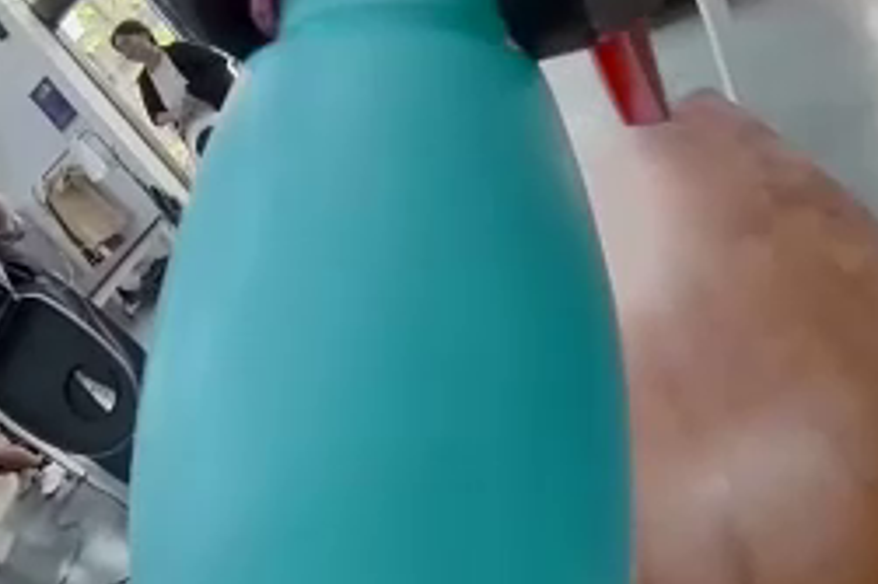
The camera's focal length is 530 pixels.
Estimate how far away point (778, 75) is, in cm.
176.2
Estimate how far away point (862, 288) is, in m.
0.231
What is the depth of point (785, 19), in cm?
204.4
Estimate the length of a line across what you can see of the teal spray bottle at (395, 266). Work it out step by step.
Actual size: about 6.7 cm
Opposite edges: (168, 277), (598, 257)
Size in pixels = sqrt((598 - 168)^2 + (277 - 257)^2) = 430 px
